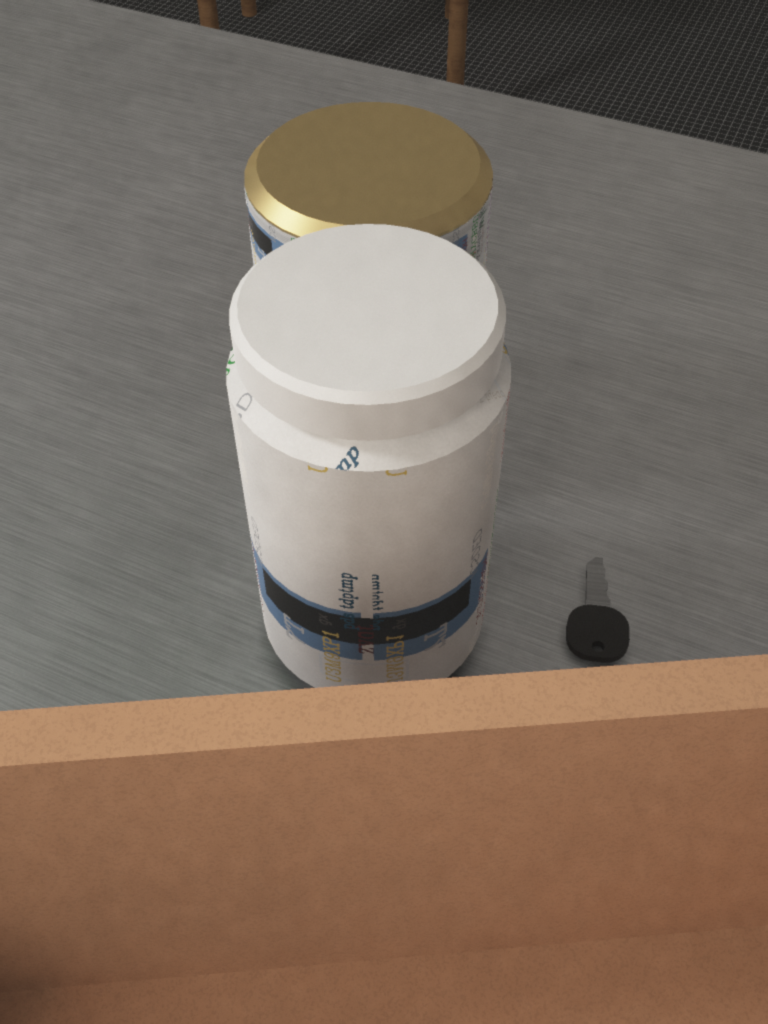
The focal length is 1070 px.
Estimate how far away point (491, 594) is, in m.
0.349
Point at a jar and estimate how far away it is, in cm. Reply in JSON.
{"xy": [370, 448], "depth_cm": 23.9}
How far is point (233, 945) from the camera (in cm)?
25.6
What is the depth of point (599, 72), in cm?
186.3
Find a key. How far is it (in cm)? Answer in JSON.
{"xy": [597, 621], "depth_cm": 33.9}
